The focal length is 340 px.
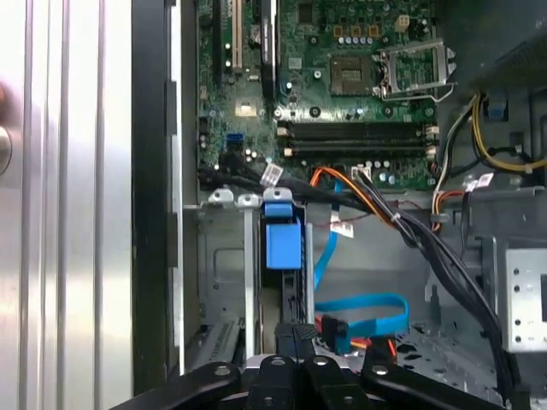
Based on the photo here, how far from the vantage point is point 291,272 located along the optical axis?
0.209 meters

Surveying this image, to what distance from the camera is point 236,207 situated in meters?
0.210

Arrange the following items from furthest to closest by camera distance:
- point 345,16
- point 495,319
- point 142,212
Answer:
point 345,16 > point 495,319 > point 142,212

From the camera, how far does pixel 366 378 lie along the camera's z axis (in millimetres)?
107

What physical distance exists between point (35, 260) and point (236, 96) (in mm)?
277

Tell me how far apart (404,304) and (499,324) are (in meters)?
0.080

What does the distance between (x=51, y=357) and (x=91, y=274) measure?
0.321 ft

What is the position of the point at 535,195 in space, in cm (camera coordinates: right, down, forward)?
(17.3, -0.9, 21.9)

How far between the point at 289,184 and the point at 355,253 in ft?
0.433

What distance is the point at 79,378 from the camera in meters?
0.359

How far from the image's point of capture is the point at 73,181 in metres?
0.365

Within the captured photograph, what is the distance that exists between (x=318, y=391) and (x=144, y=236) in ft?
0.422

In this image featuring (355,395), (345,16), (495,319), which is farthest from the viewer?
(345,16)

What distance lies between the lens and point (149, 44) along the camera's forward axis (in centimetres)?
19.0

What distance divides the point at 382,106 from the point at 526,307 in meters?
0.225

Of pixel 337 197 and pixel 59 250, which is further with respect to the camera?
pixel 59 250

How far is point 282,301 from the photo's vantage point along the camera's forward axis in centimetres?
20.9

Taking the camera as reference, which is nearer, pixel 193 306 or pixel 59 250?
pixel 193 306

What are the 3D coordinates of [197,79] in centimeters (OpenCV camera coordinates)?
(-7.5, -13.3, 34.7)

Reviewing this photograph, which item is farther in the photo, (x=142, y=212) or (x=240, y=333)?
(x=240, y=333)

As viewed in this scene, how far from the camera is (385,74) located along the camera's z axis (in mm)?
344

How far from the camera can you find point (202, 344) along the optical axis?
28.8 centimetres

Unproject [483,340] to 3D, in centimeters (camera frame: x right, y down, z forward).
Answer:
(17.9, 11.1, 28.4)
